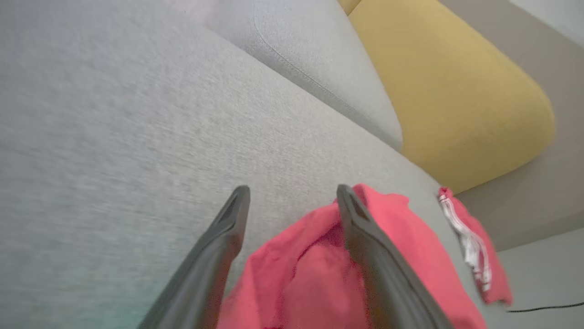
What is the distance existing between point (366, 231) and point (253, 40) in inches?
17.24

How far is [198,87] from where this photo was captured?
16.5cm

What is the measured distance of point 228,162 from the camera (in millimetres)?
146

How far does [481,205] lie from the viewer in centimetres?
76.4

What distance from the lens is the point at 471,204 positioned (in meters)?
0.788

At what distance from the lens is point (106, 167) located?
0.334 feet

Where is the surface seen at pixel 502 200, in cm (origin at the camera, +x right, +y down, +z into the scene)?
(70.6, 8.8, 72.1)

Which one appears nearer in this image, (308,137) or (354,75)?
(308,137)

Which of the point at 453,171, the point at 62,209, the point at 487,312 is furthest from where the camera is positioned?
the point at 453,171

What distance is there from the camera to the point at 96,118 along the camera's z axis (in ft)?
0.359

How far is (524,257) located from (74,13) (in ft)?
4.133

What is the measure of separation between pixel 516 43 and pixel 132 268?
1.327 meters

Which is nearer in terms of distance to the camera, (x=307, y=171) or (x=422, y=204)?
(x=307, y=171)

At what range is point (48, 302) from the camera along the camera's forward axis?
7.1 centimetres

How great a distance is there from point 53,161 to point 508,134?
836mm

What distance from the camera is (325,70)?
0.484 meters

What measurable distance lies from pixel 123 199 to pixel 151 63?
0.336 ft

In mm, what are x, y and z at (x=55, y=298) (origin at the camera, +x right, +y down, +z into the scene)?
(-83, 43, 73)

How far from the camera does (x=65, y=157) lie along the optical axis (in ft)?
0.307

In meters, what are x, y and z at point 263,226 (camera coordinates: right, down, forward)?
(-0.017, 0.032, 0.138)

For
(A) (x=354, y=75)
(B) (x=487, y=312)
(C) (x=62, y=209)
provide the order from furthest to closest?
(A) (x=354, y=75) > (B) (x=487, y=312) > (C) (x=62, y=209)

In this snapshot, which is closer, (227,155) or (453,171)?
(227,155)

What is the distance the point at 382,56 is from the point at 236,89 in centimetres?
98.5
